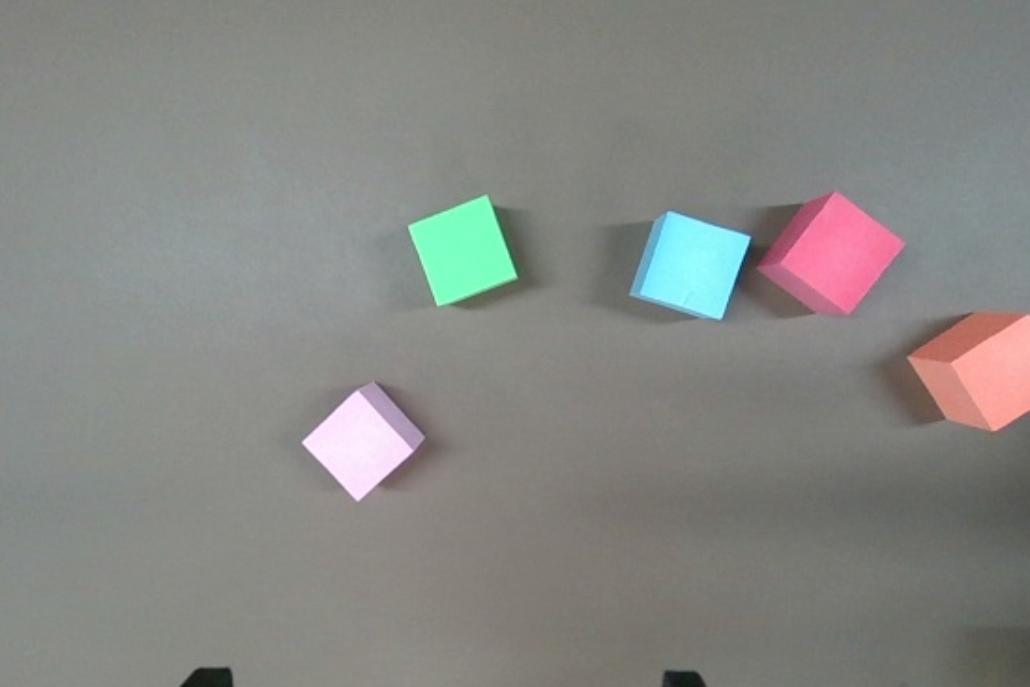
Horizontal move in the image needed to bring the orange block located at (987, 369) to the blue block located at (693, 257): left.
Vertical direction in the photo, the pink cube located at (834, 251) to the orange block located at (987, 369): down.
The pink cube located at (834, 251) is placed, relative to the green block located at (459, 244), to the right in this shot.
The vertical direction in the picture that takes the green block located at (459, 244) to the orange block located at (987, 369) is down.
